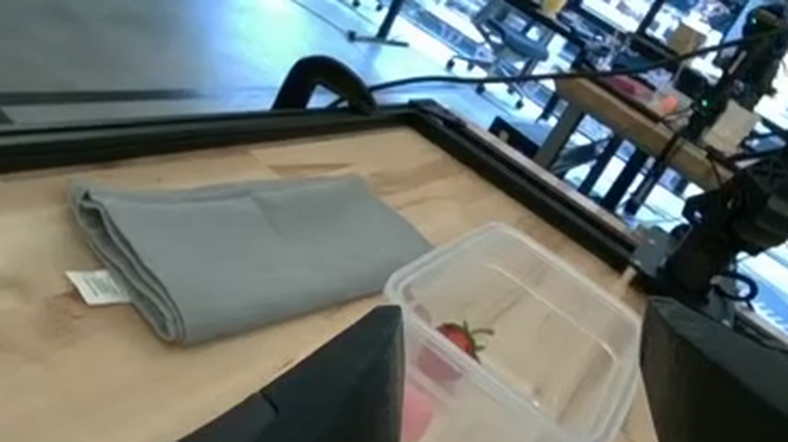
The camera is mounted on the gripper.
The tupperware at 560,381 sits 0.374 m from the gripper's fingertips.
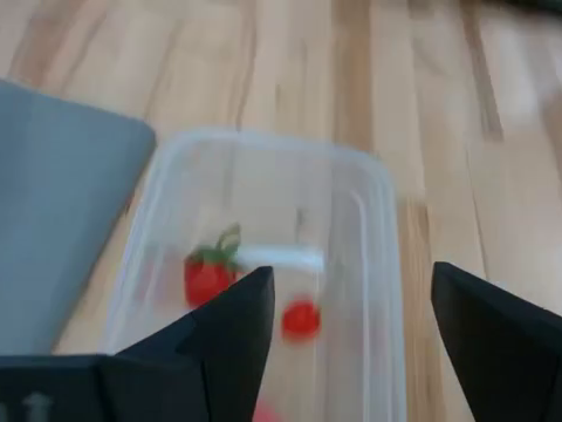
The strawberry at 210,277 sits 0.129 m from the gripper's fingertips.
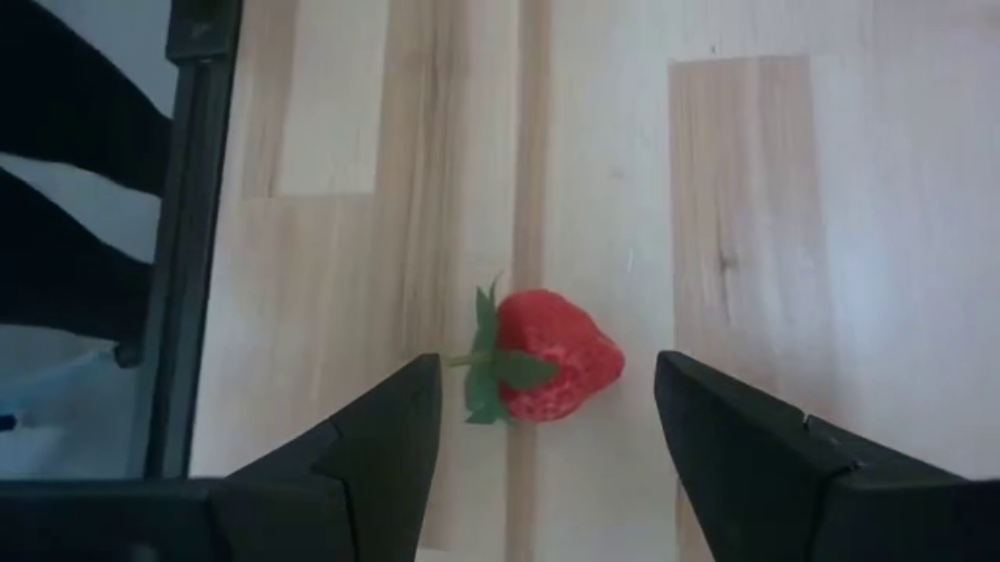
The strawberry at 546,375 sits 0.002 m from the gripper's fingertips.
